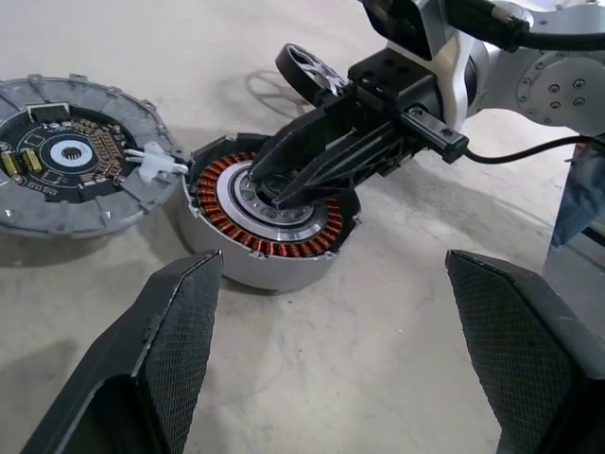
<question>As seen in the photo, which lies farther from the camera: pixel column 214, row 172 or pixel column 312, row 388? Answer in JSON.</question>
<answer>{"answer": "pixel column 214, row 172"}</answer>
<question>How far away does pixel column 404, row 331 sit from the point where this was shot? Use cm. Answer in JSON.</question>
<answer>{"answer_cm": 18.8}</answer>
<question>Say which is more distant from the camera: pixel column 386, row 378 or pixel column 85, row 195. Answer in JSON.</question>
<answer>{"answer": "pixel column 386, row 378"}</answer>
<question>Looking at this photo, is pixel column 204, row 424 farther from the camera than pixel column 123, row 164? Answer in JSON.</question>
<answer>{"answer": false}</answer>
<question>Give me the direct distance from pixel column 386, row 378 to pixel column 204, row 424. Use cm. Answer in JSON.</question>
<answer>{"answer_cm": 8.1}</answer>
